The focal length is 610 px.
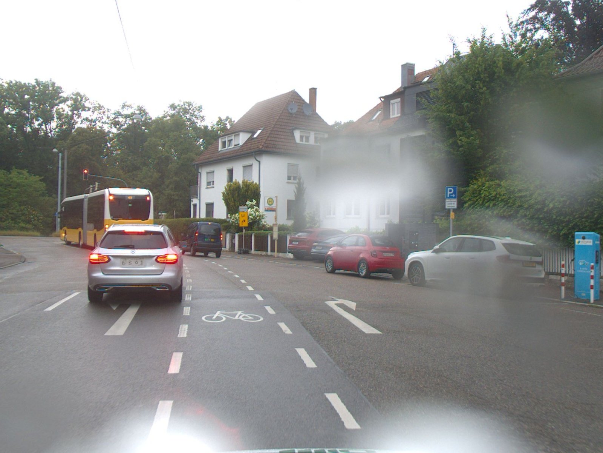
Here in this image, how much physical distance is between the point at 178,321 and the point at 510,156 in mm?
18252

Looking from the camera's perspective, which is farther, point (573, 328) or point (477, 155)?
point (477, 155)

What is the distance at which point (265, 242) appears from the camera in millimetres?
37585

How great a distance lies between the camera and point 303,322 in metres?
8.89

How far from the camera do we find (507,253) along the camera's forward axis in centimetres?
1632

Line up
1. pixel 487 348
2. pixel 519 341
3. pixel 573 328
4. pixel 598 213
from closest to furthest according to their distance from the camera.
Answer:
pixel 487 348
pixel 519 341
pixel 573 328
pixel 598 213

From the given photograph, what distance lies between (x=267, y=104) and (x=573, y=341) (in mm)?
50408

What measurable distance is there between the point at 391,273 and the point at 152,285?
42.8 ft

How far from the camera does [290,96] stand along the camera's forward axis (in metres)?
53.7

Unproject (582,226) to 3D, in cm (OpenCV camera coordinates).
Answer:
(783, 0, 1703)

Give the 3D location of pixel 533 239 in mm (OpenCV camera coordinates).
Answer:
(6317, 327, 16663)

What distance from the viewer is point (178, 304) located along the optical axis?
1082 centimetres

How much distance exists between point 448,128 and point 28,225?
5919 cm

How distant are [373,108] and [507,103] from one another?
20961 mm

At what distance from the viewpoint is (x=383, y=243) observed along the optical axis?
2162cm

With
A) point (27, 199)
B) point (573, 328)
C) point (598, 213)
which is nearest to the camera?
point (573, 328)

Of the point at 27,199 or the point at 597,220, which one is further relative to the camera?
the point at 27,199

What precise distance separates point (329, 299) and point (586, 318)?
15.6ft

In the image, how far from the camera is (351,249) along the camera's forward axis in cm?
2250

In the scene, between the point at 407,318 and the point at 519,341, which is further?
the point at 407,318

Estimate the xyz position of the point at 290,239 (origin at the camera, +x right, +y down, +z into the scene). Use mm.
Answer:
(-581, 655, 33208)

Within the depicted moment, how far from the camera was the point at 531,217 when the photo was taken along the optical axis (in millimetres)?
19913

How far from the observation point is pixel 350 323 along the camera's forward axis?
910cm
